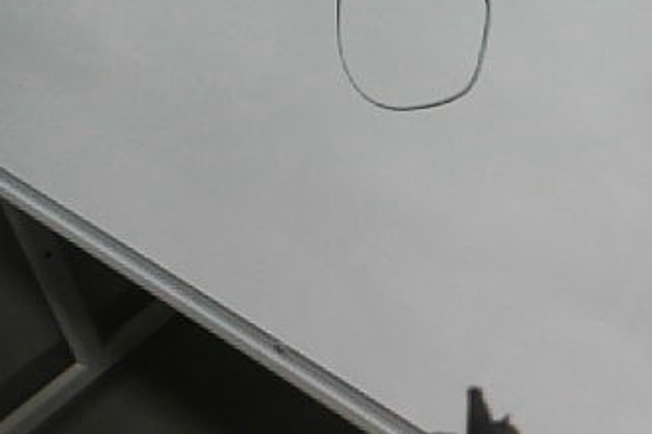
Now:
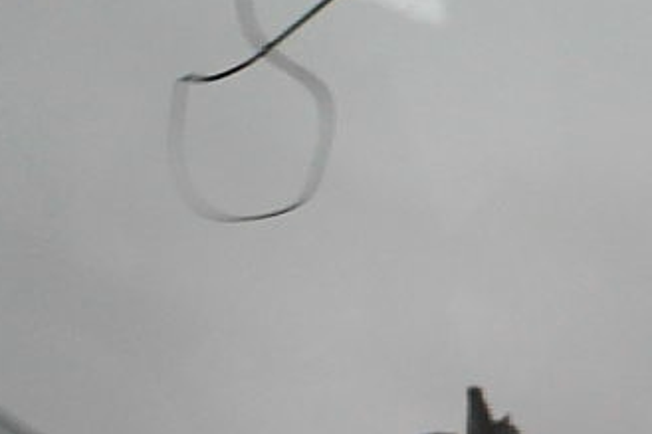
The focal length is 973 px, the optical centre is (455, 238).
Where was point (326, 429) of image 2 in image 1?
[494, 315]
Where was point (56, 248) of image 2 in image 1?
[230, 144]
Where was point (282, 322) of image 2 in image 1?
[448, 211]
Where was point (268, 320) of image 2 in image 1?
[434, 210]
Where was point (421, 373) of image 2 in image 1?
[588, 261]
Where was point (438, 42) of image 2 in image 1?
out of view
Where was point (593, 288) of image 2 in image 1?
out of view
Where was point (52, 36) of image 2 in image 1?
out of view
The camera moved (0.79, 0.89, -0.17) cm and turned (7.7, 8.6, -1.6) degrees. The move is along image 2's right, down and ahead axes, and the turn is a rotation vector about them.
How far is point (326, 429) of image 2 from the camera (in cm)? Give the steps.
In image 1: (494, 315)
Lens distortion: small
Without the rotation = (494, 315) rotated by (-7.7, -8.6, 1.6) degrees = (343, 449)
Shift in y = 449 - 429 = 20 px
Pixels from centre = 449 - 238 = 211 px
Depth = (focal length * move down - pixels from centre * move ahead) / shift = (973 * 0.89 - 211 * (-0.17)) / 20 = (865.97 - (-35.87)) / 20 = 901.84 / 20 = 45.1 cm
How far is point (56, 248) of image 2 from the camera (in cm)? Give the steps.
In image 1: (230, 144)
Lens distortion: small
Without the rotation = (230, 144) rotated by (-7.7, -8.6, 1.6) degrees = (72, 265)
Shift in y = 265 - 248 = 17 px
Pixels from centre = 265 - 238 = 27 px
Depth = (focal length * move down - pixels from centre * move ahead) / shift = (973 * 0.89 - 27 * (-0.17)) / 17 = (865.97 - (-4.59)) / 17 = 870.56 / 17 = 51.2 cm
